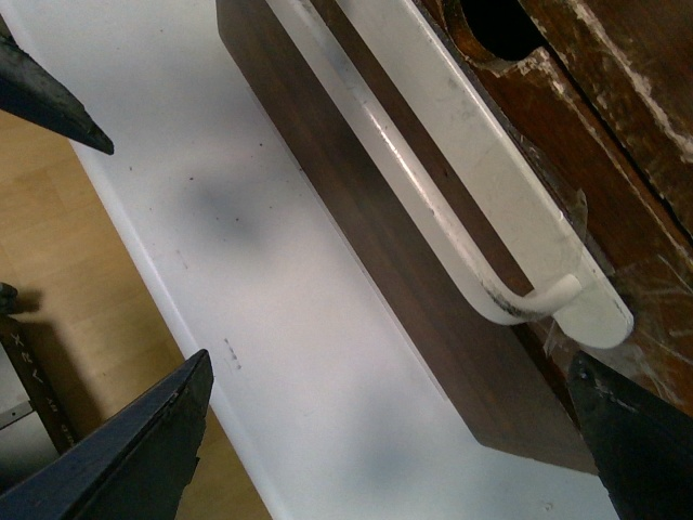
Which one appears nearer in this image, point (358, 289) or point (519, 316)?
point (519, 316)

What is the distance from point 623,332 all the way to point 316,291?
188mm

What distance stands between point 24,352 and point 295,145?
812 millimetres

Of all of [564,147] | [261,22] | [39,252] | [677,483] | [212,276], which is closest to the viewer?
[677,483]

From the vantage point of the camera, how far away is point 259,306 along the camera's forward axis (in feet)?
0.908

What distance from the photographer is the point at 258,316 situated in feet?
0.902

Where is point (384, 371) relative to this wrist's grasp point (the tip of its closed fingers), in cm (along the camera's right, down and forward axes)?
(1.7, 4.7, 18.4)

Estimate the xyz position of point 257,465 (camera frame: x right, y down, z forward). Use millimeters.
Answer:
(-53, 118, 253)

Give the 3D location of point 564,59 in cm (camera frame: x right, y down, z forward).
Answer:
(5.8, -5.5, 11.4)

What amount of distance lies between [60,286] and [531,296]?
1033mm

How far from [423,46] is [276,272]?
17.9 cm

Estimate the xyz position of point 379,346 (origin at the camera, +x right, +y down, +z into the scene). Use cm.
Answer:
(2.2, 5.4, 28.8)

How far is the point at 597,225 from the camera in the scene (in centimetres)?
12.7

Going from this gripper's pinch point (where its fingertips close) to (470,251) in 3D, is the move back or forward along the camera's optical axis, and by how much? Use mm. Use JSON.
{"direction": "forward", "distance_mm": 30}

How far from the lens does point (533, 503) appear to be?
28.4 centimetres

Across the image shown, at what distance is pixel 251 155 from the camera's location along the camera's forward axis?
304mm

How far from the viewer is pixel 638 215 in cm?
11.5

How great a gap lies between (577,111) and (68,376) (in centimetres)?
102.4

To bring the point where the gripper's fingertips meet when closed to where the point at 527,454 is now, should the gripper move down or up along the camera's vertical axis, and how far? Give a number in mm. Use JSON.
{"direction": "down", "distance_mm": 79}

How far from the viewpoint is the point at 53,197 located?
0.959 meters

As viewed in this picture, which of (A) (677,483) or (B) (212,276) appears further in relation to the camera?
(B) (212,276)

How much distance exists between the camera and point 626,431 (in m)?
0.081

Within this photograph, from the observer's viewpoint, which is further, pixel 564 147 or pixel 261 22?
pixel 261 22

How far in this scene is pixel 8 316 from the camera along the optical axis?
2.768ft

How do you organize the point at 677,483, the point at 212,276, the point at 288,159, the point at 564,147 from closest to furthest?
the point at 677,483
the point at 564,147
the point at 212,276
the point at 288,159

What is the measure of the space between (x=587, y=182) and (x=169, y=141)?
0.262m

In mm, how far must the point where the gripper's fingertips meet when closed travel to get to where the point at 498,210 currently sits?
79
